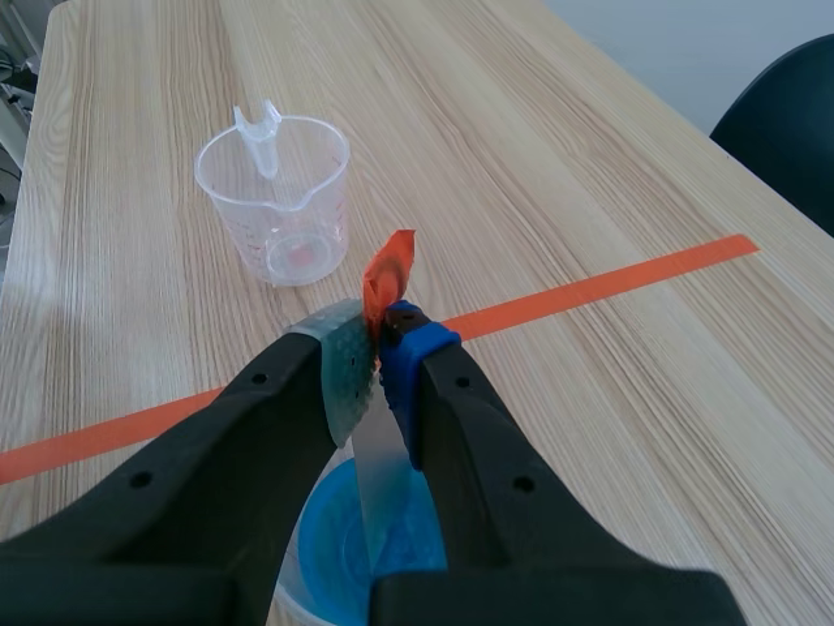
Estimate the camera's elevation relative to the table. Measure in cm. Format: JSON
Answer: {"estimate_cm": 27.6}
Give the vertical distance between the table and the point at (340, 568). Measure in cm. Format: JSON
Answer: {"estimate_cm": 1.8}
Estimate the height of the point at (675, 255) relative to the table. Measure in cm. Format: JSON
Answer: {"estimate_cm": 0.0}
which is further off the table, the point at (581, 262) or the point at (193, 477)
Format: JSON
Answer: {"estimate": "point at (193, 477)"}
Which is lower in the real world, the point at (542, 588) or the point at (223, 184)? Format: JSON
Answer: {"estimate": "point at (223, 184)"}
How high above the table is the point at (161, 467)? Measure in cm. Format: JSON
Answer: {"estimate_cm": 21.1}
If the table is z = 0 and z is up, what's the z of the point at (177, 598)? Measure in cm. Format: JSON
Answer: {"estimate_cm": 22.6}
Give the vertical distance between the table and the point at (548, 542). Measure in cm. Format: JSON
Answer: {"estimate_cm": 21.4}
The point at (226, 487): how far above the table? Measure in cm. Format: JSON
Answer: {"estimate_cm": 20.3}
